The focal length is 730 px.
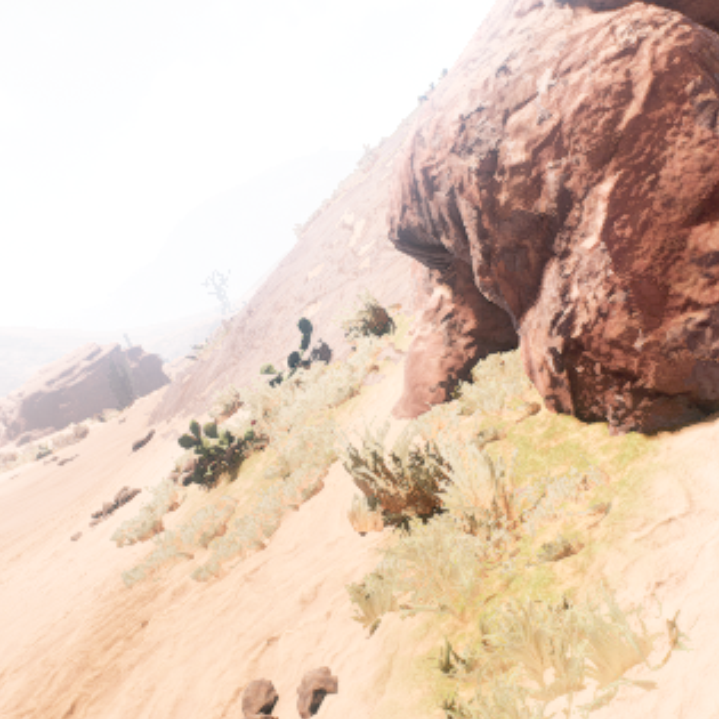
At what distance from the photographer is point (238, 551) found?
449 cm

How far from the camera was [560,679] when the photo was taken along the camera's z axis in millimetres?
2070

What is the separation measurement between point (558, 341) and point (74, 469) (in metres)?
15.7

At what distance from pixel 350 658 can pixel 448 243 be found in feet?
7.69

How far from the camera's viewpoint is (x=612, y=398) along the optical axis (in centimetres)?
316

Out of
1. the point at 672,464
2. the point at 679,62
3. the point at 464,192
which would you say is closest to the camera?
the point at 672,464

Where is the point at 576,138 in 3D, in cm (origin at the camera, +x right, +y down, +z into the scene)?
(94, -98, 324)

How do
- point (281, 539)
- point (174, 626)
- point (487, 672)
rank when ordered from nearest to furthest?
1. point (487, 672)
2. point (174, 626)
3. point (281, 539)

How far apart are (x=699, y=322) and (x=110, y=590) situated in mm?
4417

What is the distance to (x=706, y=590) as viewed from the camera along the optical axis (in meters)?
2.19

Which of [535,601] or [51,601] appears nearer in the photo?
[535,601]

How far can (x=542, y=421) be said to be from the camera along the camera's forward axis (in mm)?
3695

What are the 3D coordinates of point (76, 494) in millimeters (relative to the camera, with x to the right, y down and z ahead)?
(-4789, 2237, 12109)

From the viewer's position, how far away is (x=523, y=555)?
2.83m

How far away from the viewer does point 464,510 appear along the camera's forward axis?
309cm

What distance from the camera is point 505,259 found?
368 cm

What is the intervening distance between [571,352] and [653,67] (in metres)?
1.26

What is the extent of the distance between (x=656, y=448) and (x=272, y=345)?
7134 mm

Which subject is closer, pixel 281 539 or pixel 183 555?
pixel 281 539

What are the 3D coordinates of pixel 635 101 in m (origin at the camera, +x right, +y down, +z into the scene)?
(1.17, -1.11, 3.15)

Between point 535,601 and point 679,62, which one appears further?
point 679,62

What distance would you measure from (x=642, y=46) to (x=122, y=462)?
454 inches

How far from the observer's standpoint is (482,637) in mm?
2313
